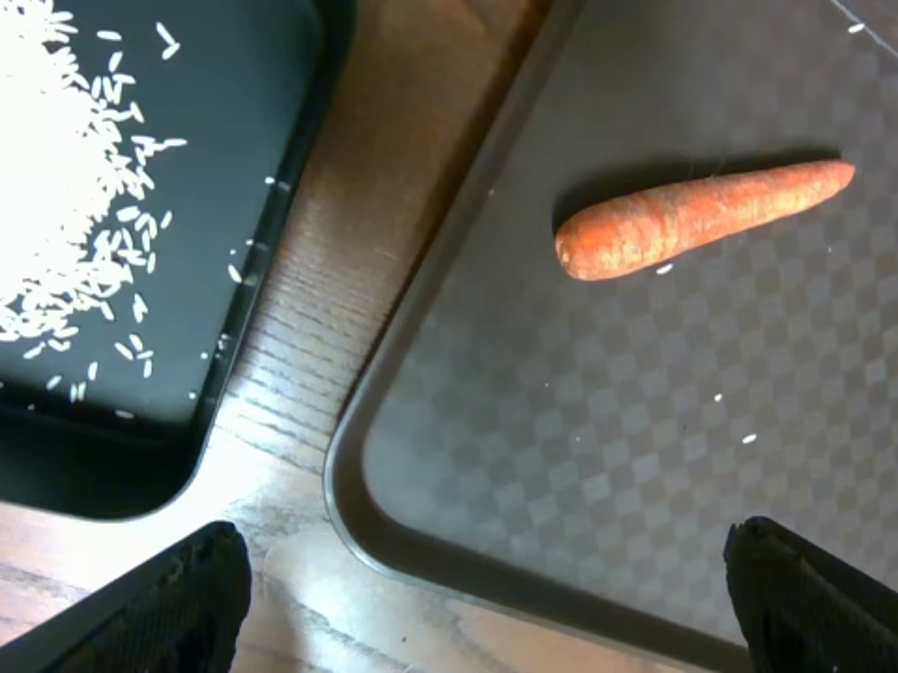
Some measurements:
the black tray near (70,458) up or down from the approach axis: down
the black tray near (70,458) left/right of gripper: left
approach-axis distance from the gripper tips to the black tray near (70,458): 0.095 m
